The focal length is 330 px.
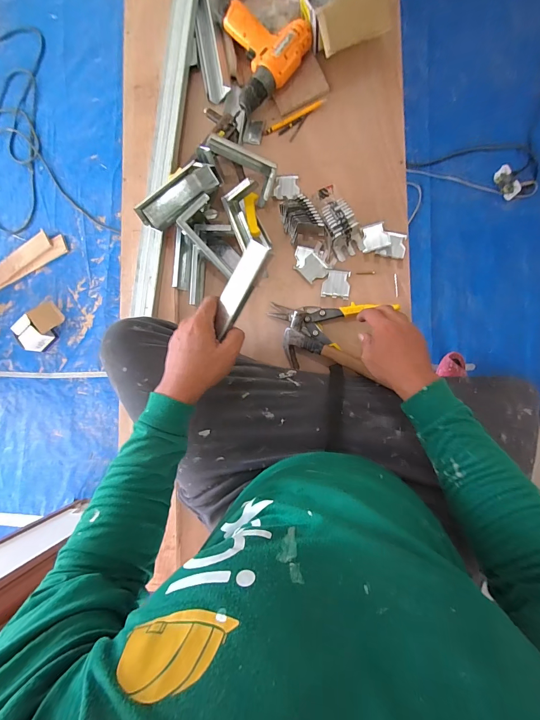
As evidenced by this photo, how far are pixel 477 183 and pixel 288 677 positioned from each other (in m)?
1.593

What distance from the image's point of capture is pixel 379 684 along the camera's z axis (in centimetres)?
17.1

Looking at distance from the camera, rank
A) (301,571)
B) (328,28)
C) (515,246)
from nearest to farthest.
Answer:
(301,571) → (328,28) → (515,246)

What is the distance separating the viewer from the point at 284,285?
25.79 inches

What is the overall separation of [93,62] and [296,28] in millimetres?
1514

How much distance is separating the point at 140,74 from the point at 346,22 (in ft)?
1.458

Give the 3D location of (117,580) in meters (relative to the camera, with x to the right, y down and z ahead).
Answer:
(-0.160, 0.231, 0.340)

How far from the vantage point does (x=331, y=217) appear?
593 mm

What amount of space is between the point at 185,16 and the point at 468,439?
0.951 metres

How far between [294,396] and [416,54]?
5.108 feet

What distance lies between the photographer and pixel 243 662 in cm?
17.3

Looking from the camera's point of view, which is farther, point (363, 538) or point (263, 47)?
point (263, 47)

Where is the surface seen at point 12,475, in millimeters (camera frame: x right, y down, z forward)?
(-1253, 561, 1579)

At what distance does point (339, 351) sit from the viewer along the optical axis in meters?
0.582

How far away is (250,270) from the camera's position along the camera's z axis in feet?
1.343

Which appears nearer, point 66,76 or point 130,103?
point 130,103

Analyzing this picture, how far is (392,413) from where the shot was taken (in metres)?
0.510

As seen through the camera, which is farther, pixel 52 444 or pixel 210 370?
pixel 52 444

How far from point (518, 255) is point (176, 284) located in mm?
1296

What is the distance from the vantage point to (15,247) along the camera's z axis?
5.306 feet

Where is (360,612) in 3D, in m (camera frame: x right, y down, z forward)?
(0.059, 0.163, 0.210)

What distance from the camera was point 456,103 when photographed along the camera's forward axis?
1.309m

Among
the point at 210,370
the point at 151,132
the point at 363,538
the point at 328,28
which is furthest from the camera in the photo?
the point at 151,132
